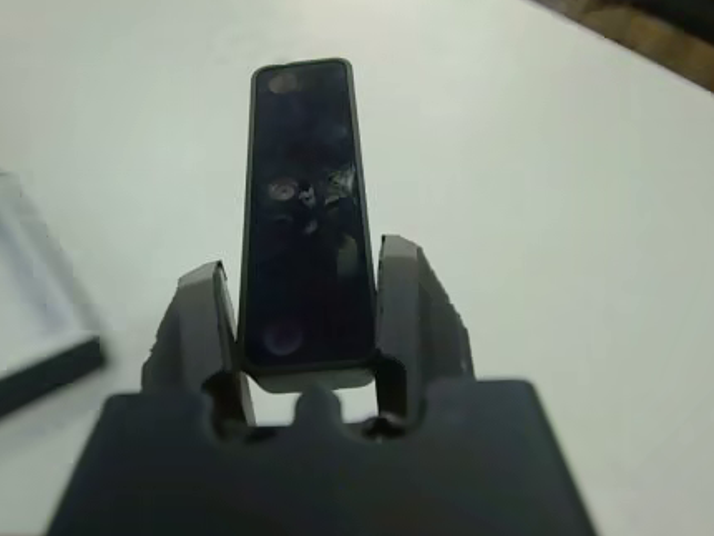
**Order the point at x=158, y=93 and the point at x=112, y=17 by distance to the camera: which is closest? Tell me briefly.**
The closer one is the point at x=158, y=93.

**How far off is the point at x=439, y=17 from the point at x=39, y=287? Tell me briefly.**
Looks like 17.2 in.

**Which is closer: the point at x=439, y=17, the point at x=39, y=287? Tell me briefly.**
The point at x=39, y=287, it seems.

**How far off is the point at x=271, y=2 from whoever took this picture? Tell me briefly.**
It's roughly 17.4 in from the lens.

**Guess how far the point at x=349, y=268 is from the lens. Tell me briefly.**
The camera is 4.0 in from the point at x=349, y=268.

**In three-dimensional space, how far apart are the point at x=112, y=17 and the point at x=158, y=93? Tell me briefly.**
Roughly 4.7 in in a straight line.

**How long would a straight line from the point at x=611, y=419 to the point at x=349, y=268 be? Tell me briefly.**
It's about 6.4 in.

